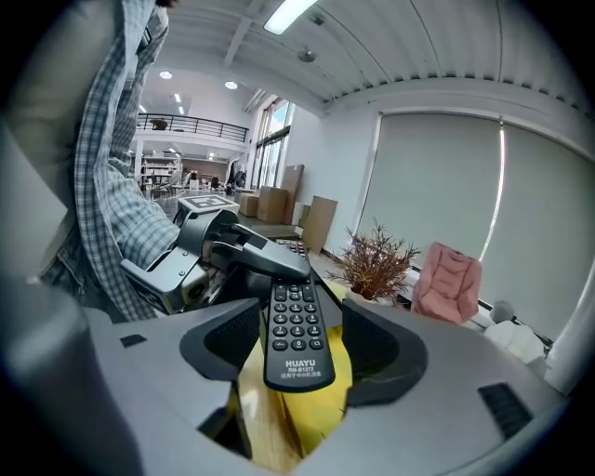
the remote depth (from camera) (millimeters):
102
